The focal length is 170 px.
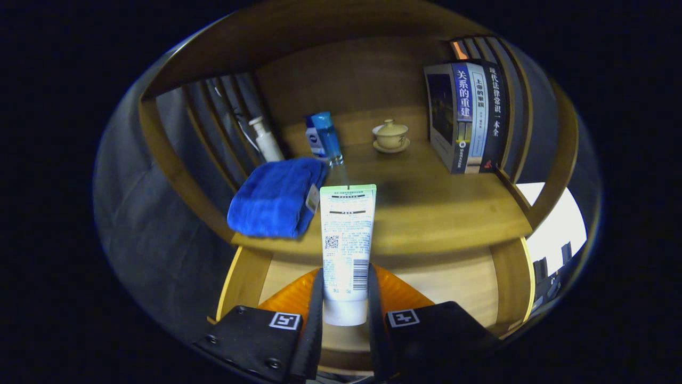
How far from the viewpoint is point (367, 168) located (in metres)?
0.391

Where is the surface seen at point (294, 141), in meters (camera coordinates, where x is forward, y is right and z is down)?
(0.520, -0.161, -0.212)

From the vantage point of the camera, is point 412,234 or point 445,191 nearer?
point 412,234

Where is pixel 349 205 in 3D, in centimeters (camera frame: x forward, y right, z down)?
(11.9, 0.3, 0.5)

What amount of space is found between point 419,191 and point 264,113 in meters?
0.473

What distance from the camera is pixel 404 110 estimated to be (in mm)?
395

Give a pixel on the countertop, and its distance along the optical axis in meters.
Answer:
[426, 208], 0.257 meters

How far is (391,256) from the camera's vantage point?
213 millimetres

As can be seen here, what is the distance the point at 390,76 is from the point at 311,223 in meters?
0.442

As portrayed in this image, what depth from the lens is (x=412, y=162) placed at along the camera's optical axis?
36.8 cm

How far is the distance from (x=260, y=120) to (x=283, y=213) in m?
0.286

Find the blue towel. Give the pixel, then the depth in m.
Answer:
(274, 198), 0.275 m

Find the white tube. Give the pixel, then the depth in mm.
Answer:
(347, 240), 119 mm

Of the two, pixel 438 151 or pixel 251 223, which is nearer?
pixel 251 223

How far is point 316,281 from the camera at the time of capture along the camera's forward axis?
112 mm

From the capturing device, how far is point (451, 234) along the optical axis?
0.678ft

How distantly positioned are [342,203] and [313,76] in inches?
17.84

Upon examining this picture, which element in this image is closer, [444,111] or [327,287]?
[327,287]

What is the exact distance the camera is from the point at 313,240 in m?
0.259

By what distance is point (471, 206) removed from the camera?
9.13 inches
